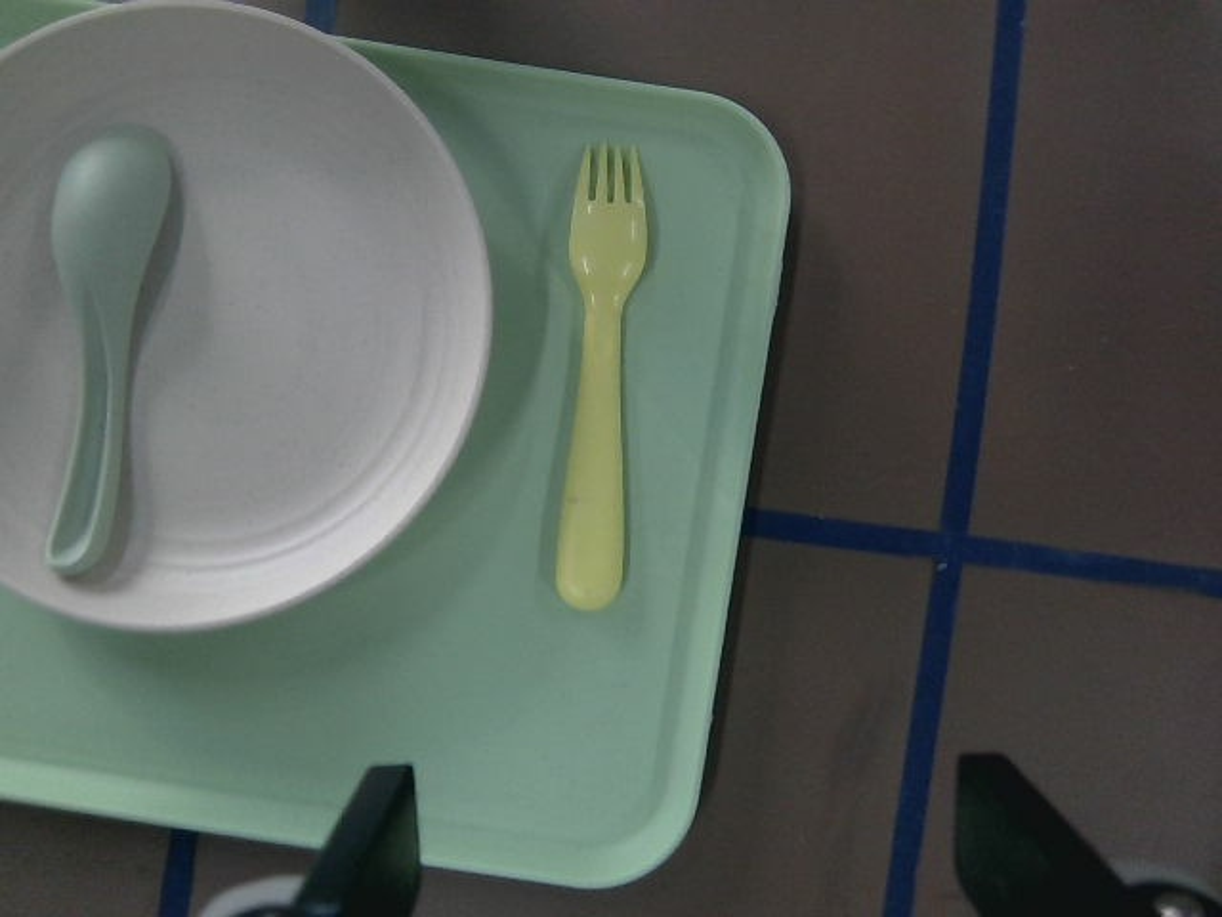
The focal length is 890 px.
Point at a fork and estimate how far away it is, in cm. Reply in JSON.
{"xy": [596, 373], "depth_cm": 29.4}
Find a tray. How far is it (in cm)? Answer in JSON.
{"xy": [478, 726], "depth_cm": 29.3}
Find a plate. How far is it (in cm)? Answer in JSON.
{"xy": [287, 383], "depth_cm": 29.1}
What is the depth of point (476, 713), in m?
0.293
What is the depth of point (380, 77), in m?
0.272
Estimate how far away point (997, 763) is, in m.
0.139
